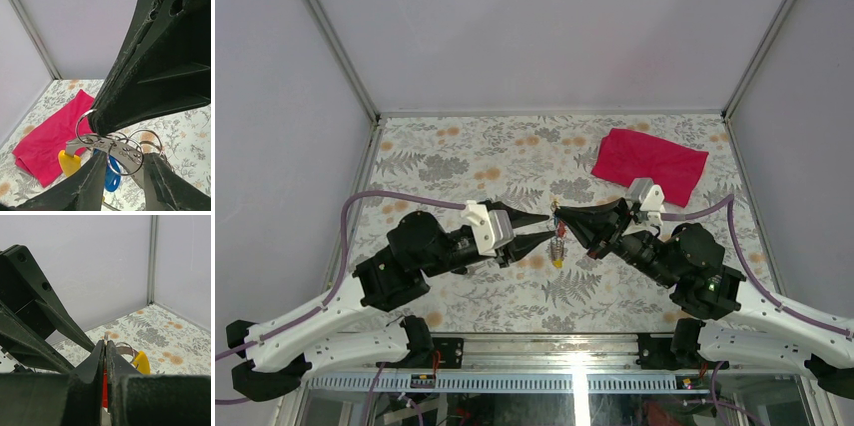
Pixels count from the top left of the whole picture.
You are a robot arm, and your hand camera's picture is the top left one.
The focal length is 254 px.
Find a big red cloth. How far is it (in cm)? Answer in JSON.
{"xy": [53, 142], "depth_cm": 71.2}
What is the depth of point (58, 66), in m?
1.006
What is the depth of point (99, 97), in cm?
14.7
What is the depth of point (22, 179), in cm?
67.5
